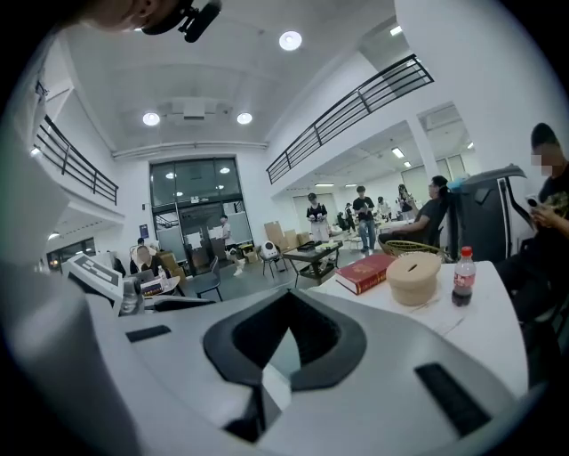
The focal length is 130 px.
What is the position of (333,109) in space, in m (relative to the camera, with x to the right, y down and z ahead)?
(1.180, -2.996, 2.717)

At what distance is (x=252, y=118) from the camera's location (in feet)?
14.174

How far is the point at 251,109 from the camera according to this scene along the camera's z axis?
3870 millimetres

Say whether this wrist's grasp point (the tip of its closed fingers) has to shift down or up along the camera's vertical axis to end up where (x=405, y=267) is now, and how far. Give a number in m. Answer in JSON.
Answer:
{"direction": "down", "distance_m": 0.078}

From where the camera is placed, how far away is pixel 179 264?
154.88 inches

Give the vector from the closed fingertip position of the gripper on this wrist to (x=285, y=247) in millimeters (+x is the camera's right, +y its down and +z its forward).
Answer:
(-71, 804, 5633)

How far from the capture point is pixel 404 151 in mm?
3154

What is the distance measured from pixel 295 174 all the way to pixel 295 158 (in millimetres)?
546

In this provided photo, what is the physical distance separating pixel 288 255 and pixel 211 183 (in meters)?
4.787

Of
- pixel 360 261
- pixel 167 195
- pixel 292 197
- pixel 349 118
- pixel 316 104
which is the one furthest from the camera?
pixel 292 197

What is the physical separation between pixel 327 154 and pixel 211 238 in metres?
4.713

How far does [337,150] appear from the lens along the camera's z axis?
9.296 feet

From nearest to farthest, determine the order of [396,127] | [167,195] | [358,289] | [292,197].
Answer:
[358,289], [396,127], [167,195], [292,197]

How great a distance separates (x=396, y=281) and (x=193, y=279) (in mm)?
5259

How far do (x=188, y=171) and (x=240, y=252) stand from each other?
12.585 feet

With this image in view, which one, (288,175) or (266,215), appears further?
(266,215)

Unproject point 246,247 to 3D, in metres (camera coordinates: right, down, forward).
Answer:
(-1.588, 0.776, 5.084)

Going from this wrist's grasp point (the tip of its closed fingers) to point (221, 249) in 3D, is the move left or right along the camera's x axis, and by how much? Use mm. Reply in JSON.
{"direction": "left", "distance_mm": 2486}

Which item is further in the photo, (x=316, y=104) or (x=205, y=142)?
(x=205, y=142)

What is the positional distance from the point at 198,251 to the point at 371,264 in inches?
207.96

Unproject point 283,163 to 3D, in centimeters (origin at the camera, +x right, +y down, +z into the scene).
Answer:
(-17.1, -241.7, 484.4)

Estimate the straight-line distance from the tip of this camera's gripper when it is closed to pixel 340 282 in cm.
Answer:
56.7

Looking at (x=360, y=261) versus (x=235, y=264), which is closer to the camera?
(x=360, y=261)

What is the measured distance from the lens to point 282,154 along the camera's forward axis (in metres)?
4.668

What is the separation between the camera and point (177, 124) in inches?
120.49

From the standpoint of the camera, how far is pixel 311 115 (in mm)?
3307

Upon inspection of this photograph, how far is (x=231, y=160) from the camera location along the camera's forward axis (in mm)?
5293
